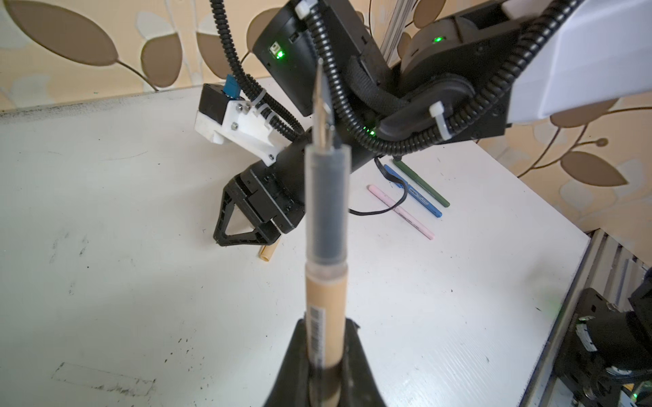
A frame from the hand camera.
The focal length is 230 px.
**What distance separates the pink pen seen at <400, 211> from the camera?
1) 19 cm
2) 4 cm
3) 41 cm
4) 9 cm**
3)

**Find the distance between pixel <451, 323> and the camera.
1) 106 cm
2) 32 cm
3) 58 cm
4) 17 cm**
2)

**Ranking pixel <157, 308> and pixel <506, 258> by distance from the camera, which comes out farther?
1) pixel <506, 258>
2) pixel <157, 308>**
1)

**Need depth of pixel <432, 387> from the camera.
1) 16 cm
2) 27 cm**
2)

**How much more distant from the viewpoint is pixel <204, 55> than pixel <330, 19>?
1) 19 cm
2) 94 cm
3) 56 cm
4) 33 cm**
4)

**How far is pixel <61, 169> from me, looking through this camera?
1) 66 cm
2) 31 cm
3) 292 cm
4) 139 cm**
2)

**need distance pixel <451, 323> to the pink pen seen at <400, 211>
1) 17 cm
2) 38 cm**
1)

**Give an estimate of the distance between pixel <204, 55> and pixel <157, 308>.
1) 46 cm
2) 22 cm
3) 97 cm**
1)

